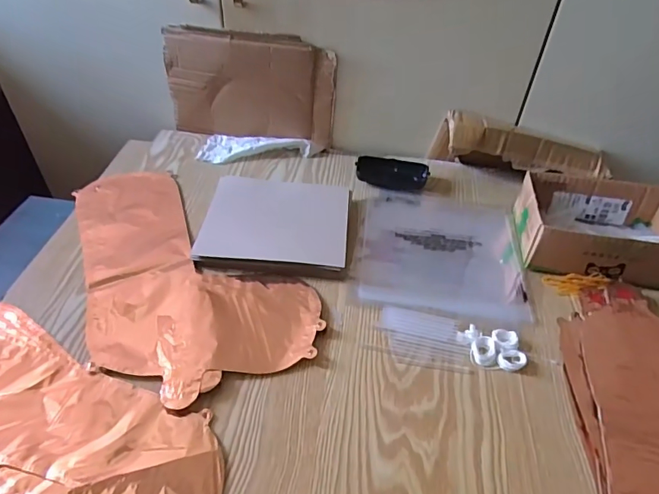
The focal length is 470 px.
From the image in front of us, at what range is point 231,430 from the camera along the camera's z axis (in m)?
0.44

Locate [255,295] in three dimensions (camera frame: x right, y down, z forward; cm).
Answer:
(-9.0, 5.9, 56.4)

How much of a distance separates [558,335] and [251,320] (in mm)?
348

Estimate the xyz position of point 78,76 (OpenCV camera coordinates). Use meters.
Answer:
(-0.533, -0.362, 0.957)

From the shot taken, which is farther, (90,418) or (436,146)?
(436,146)

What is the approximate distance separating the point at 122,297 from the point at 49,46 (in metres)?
0.66

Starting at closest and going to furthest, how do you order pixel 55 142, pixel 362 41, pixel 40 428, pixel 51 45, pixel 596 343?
pixel 40 428
pixel 596 343
pixel 362 41
pixel 51 45
pixel 55 142

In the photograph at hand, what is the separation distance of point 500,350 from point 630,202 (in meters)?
0.32

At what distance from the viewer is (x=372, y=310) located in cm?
55.7

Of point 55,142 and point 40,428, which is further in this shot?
point 55,142

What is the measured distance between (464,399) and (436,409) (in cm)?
3.3

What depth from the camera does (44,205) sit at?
71.7 cm

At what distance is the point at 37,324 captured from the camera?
1.684ft

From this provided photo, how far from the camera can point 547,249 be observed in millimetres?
587

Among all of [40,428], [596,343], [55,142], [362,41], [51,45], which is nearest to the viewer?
[40,428]

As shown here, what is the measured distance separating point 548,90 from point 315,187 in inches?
14.92

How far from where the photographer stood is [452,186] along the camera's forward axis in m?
0.76

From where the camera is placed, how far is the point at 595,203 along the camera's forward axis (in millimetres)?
674

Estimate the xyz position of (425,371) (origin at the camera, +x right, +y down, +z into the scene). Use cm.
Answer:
(10.0, 13.2, 50.1)

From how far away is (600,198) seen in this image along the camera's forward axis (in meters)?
0.67

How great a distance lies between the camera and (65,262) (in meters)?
0.59

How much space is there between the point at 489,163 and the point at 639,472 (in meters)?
0.49
